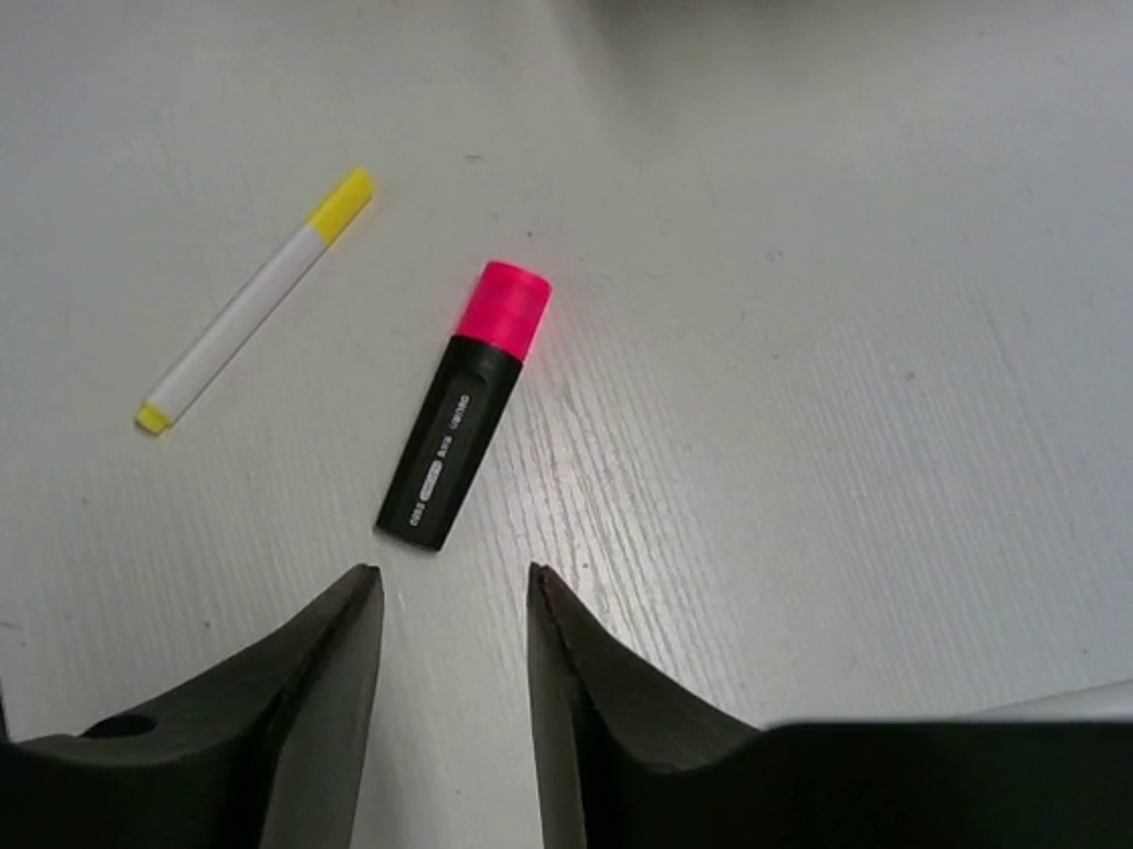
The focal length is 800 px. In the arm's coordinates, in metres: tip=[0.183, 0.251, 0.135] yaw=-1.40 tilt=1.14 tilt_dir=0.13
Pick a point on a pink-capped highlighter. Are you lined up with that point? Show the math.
Pink-capped highlighter: at (466, 411)
Spot straight below the gripper: (436, 635)
Offset right in the picture ≈ 0.008 m
Offset up in the picture ≈ 0.076 m
Picture right, in the arm's axes = (cos(yaw), sin(yaw)) = (cos(-1.40), sin(-1.40)) = (0.170, -0.985)
Picture up, in the arm's axes = (-sin(yaw), cos(yaw)) = (0.985, 0.170)
Move = offset right × picture right + offset up × picture up = 0.008 × (0.170, -0.985) + 0.076 × (0.985, 0.170) = (0.076, 0.005) m
Goal = tip + move = (0.183, 0.251) + (0.076, 0.005) = (0.259, 0.256) m
Length of the move = √(0.076² + 0.005²) = 0.076 m
Lined up (within 0.02 m)? 0.076 ≥ 0.02, so no
